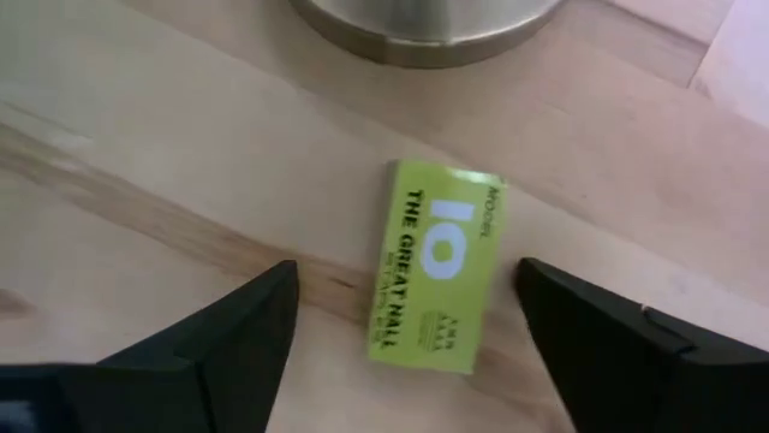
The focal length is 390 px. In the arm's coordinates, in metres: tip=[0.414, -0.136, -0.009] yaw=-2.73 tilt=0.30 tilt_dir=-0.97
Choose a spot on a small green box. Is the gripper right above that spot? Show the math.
Small green box: pixel (439, 271)
Spot straight below the gripper: (420, 282)
Error right in the image ≈ 0.005 m
Error up in the image ≈ 0.006 m
Image right, in the arm's axes = (cos(yaw), sin(yaw)) = (cos(-2.73), sin(-2.73)) = (-0.916, -0.400)
Image up, in the arm's axes = (-sin(yaw), cos(yaw)) = (0.400, -0.916)
Move = error right * image right + error up * image up = 0.005 * (-0.916, -0.400) + 0.006 * (0.400, -0.916) = (-0.002, -0.007) m
Goal = tip + move = (0.414, -0.136) + (-0.002, -0.007) = (0.412, -0.143) m
Distance to move = sqrt((-0.002)^2 + (-0.007)^2) = 0.007 m
Lined up (within 0.02 m)? 0.007 < 0.02, so yes
